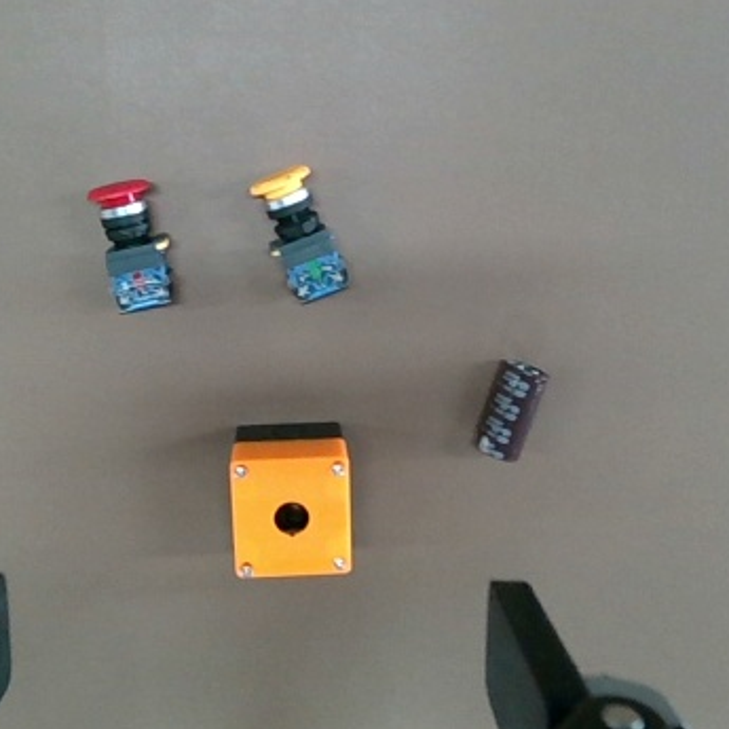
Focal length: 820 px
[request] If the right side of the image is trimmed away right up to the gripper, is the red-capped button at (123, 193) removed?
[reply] no
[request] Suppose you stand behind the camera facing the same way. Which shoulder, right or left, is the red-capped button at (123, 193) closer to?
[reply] left
